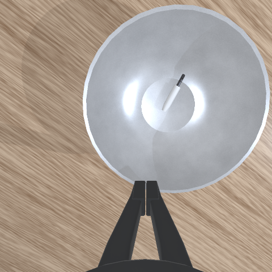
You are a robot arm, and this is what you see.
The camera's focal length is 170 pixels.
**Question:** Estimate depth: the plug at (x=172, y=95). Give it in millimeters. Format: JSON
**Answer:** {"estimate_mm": 184}

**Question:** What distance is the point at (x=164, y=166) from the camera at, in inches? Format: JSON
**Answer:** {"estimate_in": 7.4}

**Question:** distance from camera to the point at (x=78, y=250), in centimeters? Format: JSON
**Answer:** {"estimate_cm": 27.1}

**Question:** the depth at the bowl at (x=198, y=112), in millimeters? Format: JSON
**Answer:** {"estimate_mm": 194}

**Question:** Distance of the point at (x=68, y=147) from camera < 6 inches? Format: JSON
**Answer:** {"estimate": false}

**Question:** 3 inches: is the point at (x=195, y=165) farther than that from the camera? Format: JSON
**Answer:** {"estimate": true}

